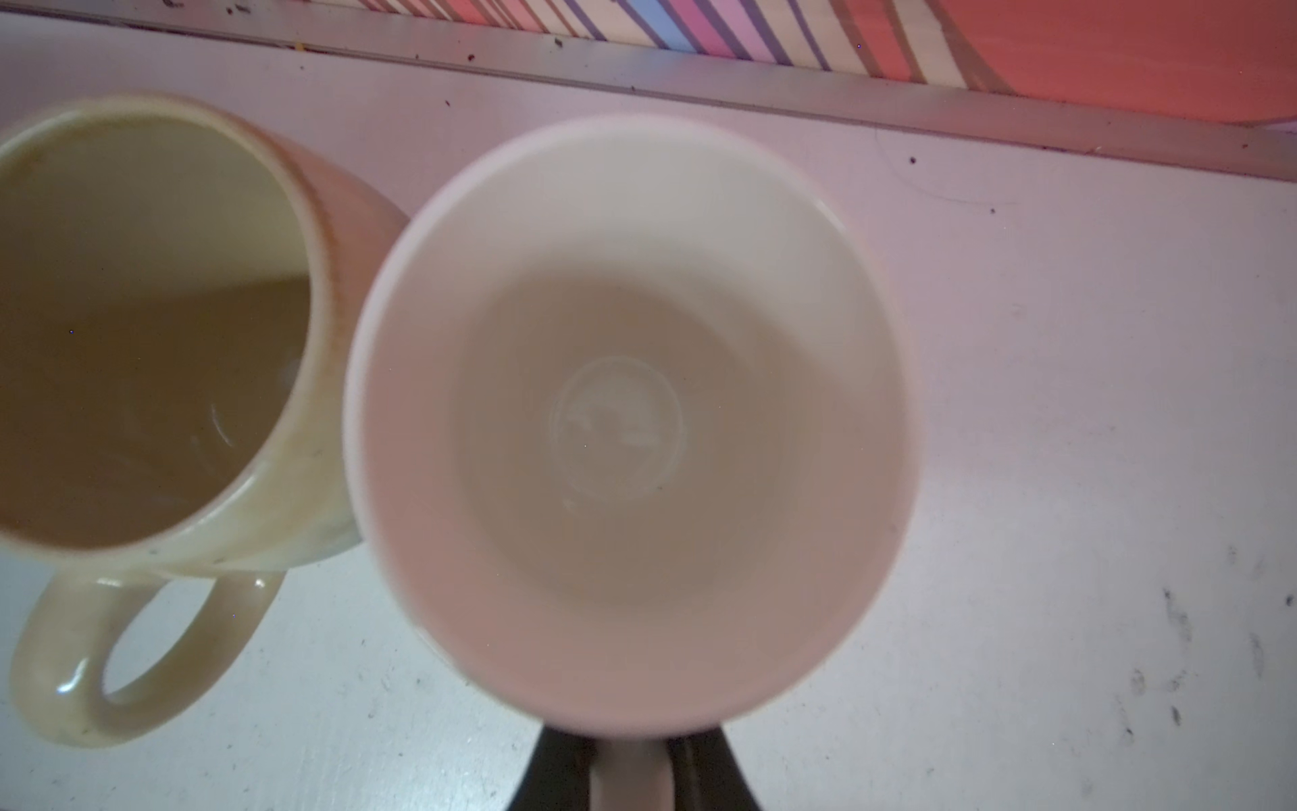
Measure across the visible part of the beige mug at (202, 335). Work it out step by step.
Actual span ≈ 13.3 cm
Opposite edges: (202, 105), (202, 693)
Span in the image = 693 - 105 = 588 px
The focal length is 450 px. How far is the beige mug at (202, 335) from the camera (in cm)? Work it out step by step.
Depth = focal length × actual span / span in the image = 450 × 13.3 / 588 = 10.2 cm
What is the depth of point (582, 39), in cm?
20.3
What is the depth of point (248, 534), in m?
0.09
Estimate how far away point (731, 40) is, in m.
0.20
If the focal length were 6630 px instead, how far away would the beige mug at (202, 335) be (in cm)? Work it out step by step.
Depth = focal length × actual span / span in the image = 6630 × 13.3 / 588 = 150.0 cm
